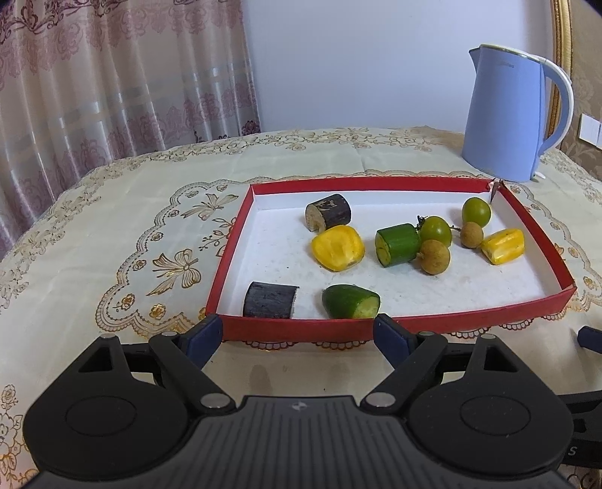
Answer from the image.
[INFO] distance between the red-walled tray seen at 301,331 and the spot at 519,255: 236 mm
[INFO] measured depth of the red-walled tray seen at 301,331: 181 mm
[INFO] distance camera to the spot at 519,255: 225 mm
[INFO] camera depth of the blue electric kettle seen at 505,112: 323 mm
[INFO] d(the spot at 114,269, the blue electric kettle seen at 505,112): 604 mm
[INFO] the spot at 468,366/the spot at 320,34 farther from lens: The spot at 320,34
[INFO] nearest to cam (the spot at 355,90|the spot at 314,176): The spot at 314,176
